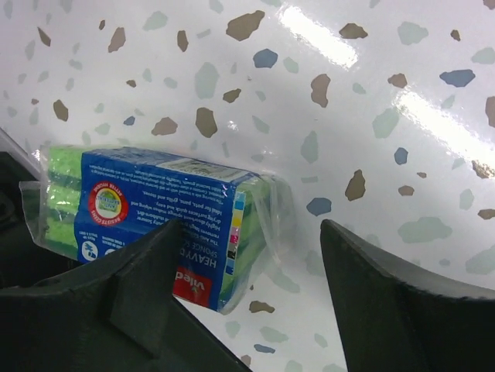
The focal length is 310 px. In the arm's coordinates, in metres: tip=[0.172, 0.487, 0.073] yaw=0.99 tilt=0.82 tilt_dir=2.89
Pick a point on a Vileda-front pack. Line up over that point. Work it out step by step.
Vileda-front pack: at (105, 197)
Going straight down, the gripper lands at: (250, 227)
Offset right in the picture ≈ -0.076 m
Offset up in the picture ≈ 0.014 m
Picture right, in the arm's axes = (cos(yaw), sin(yaw)) = (cos(0.99), sin(0.99)) = (0.549, 0.836)
Picture up, in the arm's axes = (-sin(yaw), cos(yaw)) = (-0.836, 0.549)
Move = offset right × picture right + offset up × picture up = -0.076 × (0.549, 0.836) + 0.014 × (-0.836, 0.549) = (-0.053, -0.056) m
Goal = tip + move = (0.172, 0.487) + (-0.053, -0.056) = (0.119, 0.431) m
Length of the move = √((-0.053)² + (-0.056)²) = 0.077 m
Already lined up (within 0.02 m)? 0.077 ≥ 0.02, so no
